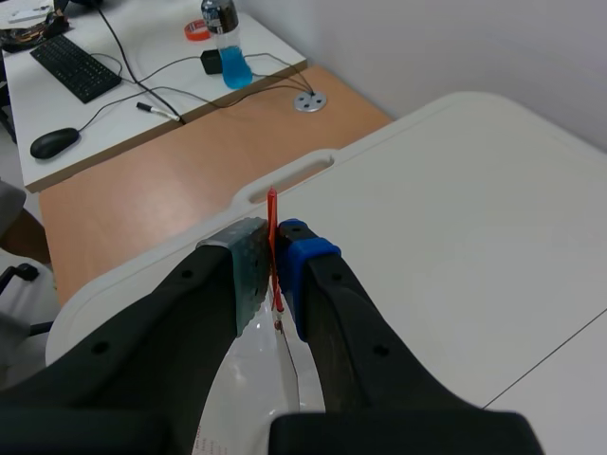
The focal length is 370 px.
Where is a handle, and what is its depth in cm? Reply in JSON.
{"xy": [285, 175], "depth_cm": 42.3}
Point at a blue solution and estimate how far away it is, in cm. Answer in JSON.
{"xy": [237, 71], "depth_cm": 86.8}
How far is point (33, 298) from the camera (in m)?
1.471
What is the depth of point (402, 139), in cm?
42.9
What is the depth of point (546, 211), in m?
0.356
